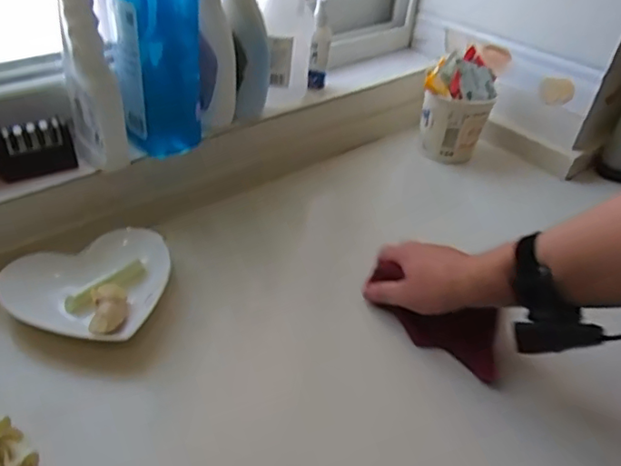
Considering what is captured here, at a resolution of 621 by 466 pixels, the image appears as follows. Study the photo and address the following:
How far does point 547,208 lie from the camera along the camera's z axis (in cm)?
96.6

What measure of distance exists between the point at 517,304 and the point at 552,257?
73mm

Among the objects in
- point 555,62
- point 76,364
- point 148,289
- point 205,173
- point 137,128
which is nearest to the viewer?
point 76,364

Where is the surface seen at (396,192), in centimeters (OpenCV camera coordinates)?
(14.2, -6.7, 96.9)

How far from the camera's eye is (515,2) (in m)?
0.964

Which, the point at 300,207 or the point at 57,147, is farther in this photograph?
the point at 300,207

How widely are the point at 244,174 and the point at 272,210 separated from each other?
0.091m

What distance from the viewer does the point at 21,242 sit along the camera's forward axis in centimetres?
61.4

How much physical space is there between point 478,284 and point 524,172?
0.445 metres

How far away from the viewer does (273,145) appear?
83.7 centimetres

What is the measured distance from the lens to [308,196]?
92.2cm

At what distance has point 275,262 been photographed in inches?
36.98

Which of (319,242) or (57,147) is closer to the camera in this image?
(57,147)

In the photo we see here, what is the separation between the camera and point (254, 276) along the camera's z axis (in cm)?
92.2

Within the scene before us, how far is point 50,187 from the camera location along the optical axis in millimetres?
630

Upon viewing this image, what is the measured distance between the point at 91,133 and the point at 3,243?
17.3 centimetres

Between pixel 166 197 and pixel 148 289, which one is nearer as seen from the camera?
pixel 148 289

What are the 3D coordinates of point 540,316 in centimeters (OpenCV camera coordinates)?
(21.2, 8.0, 53.3)

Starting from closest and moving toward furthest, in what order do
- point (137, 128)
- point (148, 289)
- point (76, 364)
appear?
point (76, 364), point (148, 289), point (137, 128)

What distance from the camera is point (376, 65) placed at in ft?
3.350

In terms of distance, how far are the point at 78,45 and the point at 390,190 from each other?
55.5cm

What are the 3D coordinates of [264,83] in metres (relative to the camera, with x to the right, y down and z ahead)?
(-0.069, -0.211, 0.802)

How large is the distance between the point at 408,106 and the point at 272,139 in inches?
12.10
